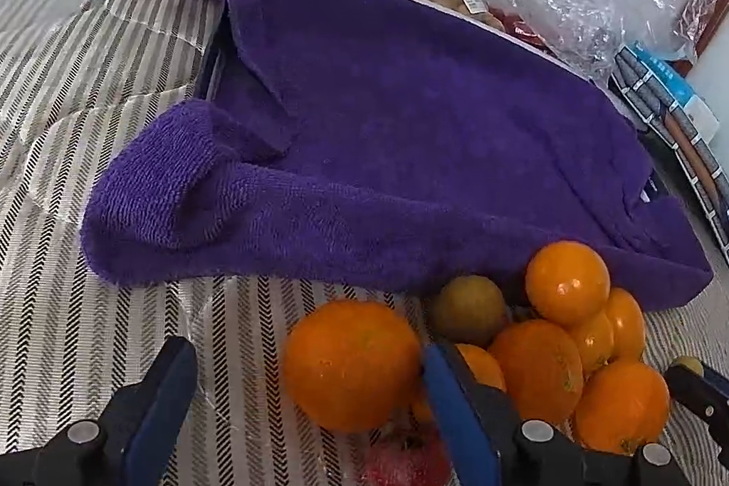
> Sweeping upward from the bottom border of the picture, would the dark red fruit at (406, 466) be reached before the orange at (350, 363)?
Yes
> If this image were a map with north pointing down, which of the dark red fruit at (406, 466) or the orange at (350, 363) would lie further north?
The dark red fruit
